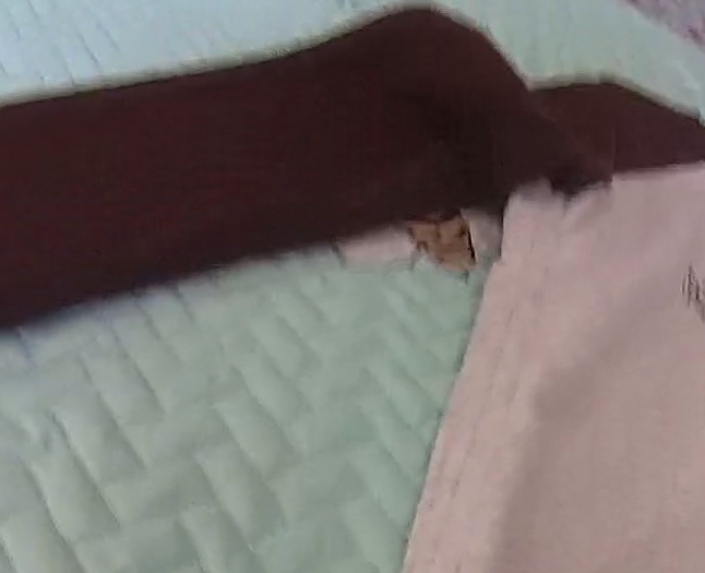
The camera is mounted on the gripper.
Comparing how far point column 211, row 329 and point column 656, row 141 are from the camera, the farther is point column 656, row 141.
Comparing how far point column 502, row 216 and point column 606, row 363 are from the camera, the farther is point column 502, row 216.
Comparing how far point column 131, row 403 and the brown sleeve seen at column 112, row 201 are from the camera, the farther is the brown sleeve seen at column 112, row 201.
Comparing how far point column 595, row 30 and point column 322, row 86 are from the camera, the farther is point column 595, row 30.
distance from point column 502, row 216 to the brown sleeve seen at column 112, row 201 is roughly 18.2 centimetres
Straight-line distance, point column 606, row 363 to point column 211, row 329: 14.5 centimetres.
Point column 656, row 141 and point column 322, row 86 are 22.8 centimetres apart.
